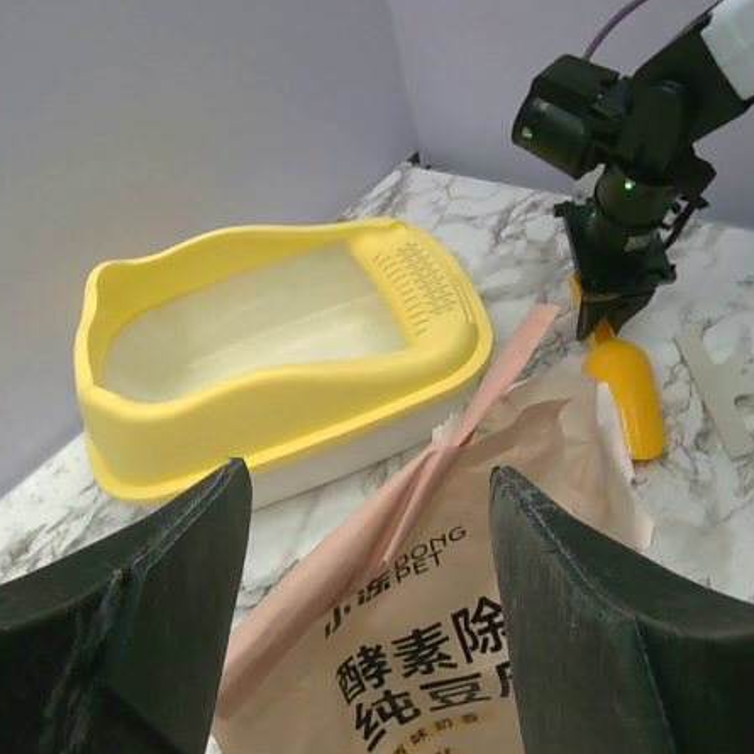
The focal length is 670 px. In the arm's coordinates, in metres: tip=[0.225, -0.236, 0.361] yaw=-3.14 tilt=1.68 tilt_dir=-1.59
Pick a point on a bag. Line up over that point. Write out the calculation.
Bag: pixel (443, 646)
Going straight down, the gripper lands: below the image
Error right in the image ≈ -0.004 m
Error up in the image ≈ 0.029 m
Image right, in the arm's axes = (cos(yaw), sin(yaw)) = (cos(-3.14), sin(-3.14)) = (-1.000, -0.002)
Image up, in the arm's axes = (-sin(yaw), cos(yaw)) = (0.002, -1.000)
Move = error right × image right + error up × image up = -0.004 × (-1.000, -0.002) + 0.029 × (0.002, -1.000) = (0.004, -0.029) m
Goal = tip + move = (0.225, -0.236) + (0.004, -0.029) = (0.229, -0.265) m
Length of the move = √(0.004² + (-0.029)²) = 0.029 m
Already lined up (within 0.02 m)? 0.029 ≥ 0.02, so no
